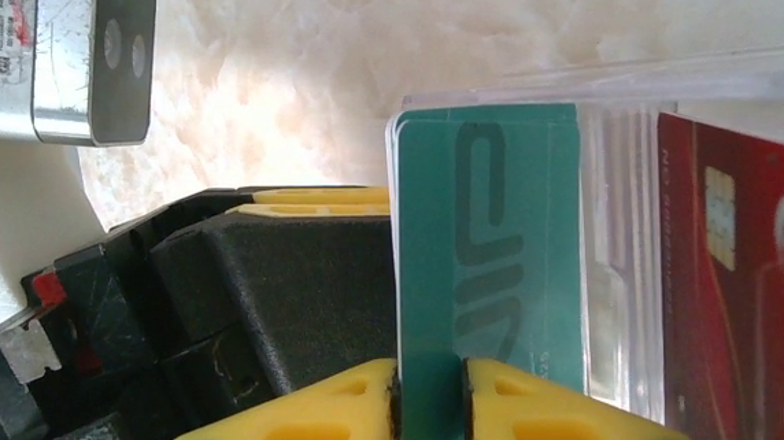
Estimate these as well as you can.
Question: How far do you have to raise or lower the gripper, in its own frame, to point straight at the teal card @ [492, 246] (meters)?
Answer: 0.020 metres up.

Question: How far is it, along the gripper's heading, from the fingertips to the teal card @ [492, 246] (meters)?
Answer: 0.014 metres.

Question: Right or left: which way to slide the gripper toward the teal card @ [492, 246]?
Answer: Right.

